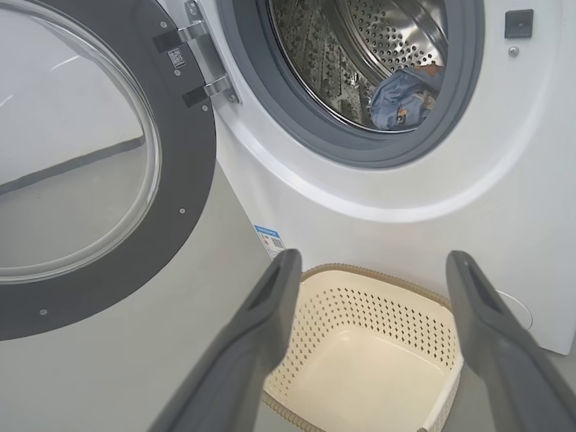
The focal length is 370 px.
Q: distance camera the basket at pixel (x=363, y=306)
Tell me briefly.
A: Roughly 59.2 centimeters from the viewpoint.
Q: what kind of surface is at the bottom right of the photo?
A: it looks like a plain grey floor.
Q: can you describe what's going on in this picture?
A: a white front-loading washing machine or dryer stands with its round door swung open to the left, and a bit of blue fabric is inside the drum. an empty cream basket sits in front of it, between two grey gripper fingers that reach in from the bottom.
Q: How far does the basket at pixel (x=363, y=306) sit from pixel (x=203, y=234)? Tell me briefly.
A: Looks like 52.6 centimeters.
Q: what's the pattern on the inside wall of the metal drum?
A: it's dotted with lots of small round holes.
